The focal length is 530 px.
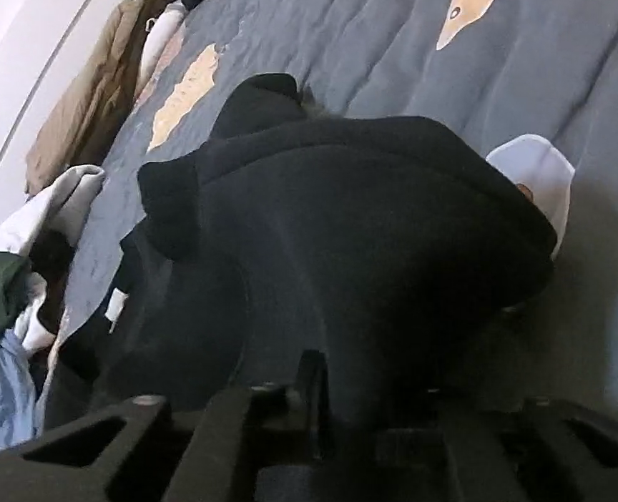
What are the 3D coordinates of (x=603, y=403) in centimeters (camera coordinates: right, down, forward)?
(7.8, 4.2, 12.4)

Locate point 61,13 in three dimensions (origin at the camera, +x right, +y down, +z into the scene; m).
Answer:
(-0.805, -0.750, 1.454)

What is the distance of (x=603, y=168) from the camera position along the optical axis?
0.154 meters

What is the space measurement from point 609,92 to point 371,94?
16.8cm

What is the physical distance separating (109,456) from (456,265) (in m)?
0.090

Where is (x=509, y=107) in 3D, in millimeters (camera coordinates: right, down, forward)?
(83, -60, 204)

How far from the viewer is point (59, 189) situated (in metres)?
1.078

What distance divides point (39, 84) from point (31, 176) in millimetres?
382

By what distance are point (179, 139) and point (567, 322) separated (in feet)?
2.079

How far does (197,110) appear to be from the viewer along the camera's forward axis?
0.700 meters

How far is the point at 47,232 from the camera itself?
43.02 inches

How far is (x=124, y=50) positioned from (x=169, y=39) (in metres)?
0.136

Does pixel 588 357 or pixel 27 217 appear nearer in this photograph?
pixel 588 357

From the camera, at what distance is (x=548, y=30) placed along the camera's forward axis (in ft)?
0.658

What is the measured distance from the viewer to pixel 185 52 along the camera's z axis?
1.039 m

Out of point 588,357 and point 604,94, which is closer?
point 588,357

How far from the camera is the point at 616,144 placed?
0.152m

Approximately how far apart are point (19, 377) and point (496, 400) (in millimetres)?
858

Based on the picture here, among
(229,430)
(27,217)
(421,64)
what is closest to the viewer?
(229,430)

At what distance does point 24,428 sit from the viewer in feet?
2.316

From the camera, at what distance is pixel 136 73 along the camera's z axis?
4.384 feet

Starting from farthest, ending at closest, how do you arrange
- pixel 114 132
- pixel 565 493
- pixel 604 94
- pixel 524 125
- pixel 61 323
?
pixel 114 132, pixel 61 323, pixel 524 125, pixel 604 94, pixel 565 493
